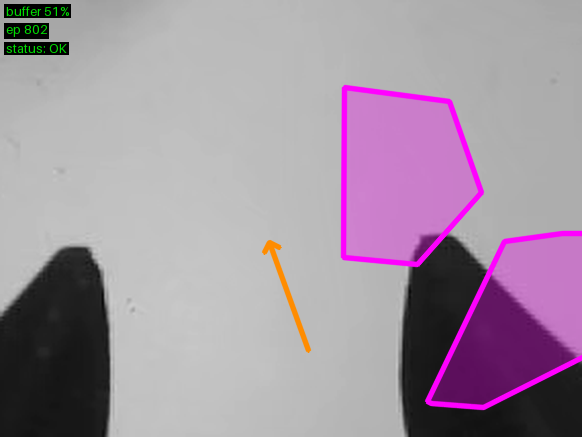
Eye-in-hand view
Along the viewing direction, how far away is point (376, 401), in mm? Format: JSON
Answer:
{"answer_mm": 363}
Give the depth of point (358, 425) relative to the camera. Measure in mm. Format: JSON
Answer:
{"answer_mm": 359}
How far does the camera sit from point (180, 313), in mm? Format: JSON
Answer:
{"answer_mm": 380}
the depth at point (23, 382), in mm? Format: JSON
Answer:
{"answer_mm": 88}
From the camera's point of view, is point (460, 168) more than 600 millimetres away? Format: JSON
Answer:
{"answer": false}
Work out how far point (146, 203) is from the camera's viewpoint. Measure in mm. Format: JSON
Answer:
{"answer_mm": 405}
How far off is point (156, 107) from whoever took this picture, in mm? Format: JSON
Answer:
{"answer_mm": 431}
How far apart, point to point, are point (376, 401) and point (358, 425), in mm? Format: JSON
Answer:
{"answer_mm": 11}
